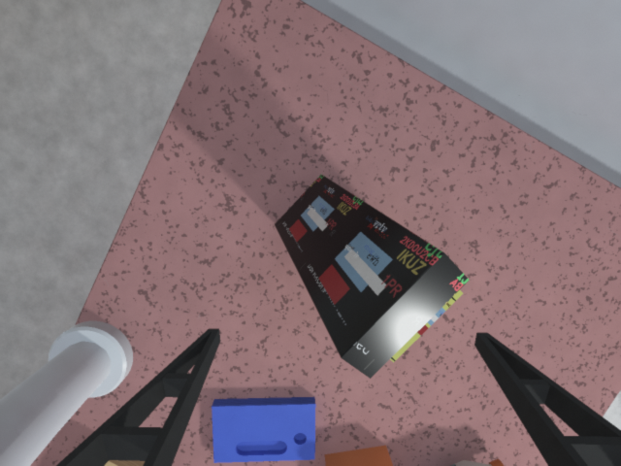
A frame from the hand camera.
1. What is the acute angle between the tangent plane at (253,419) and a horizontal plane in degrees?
0°.
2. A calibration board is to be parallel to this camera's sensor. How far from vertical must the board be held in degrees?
81°.
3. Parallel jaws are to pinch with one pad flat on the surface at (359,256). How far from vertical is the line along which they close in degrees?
74°.
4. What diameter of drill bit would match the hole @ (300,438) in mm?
16mm.
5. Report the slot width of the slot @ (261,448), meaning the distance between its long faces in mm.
20mm.
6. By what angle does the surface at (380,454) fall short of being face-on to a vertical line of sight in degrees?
90°.
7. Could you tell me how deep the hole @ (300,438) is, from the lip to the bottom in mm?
8mm.
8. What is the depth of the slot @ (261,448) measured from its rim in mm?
8mm.
